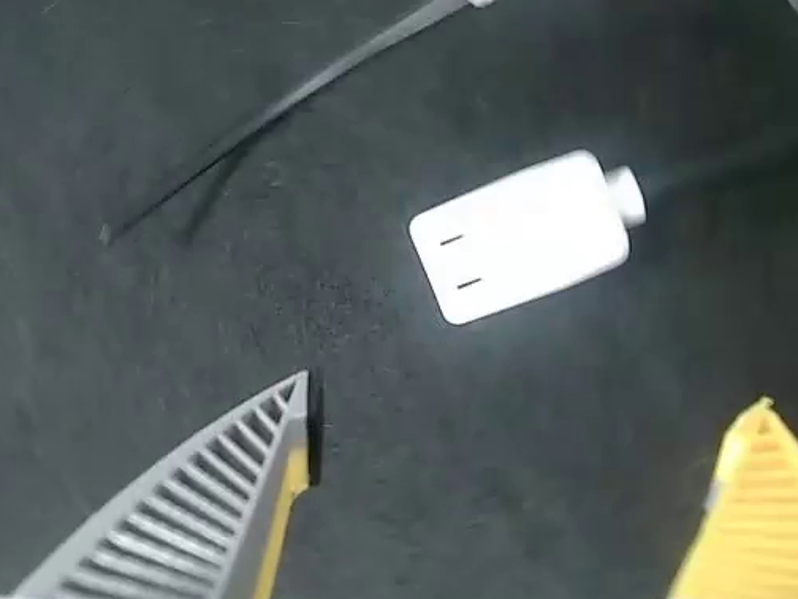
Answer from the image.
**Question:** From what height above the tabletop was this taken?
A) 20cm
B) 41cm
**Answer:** A

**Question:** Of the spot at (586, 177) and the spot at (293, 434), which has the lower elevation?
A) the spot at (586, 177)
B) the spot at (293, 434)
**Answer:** A

